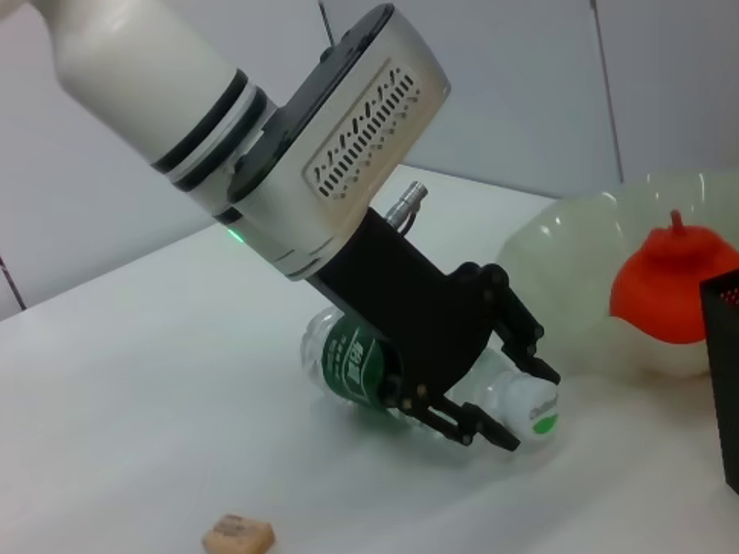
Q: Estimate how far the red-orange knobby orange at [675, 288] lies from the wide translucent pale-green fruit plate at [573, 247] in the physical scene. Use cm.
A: About 13.0 centimetres
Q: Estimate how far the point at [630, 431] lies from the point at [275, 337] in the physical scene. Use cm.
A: About 30.9 centimetres
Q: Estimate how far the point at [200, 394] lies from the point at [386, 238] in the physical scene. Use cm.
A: About 28.9 centimetres
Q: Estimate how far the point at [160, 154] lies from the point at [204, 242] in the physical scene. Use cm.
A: About 55.8 centimetres
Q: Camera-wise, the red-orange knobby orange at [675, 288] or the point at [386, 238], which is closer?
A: The point at [386, 238]
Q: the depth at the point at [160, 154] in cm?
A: About 39.9 centimetres
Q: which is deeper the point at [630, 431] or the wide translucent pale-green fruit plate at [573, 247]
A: The wide translucent pale-green fruit plate at [573, 247]
